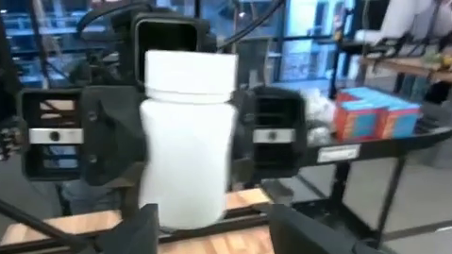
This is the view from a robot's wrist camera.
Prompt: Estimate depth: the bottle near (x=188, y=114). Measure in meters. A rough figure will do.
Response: Approx. 0.11 meters

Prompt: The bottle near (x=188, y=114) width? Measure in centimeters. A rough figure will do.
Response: Approx. 3 centimeters

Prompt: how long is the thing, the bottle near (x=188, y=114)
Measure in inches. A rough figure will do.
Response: Approx. 3 inches

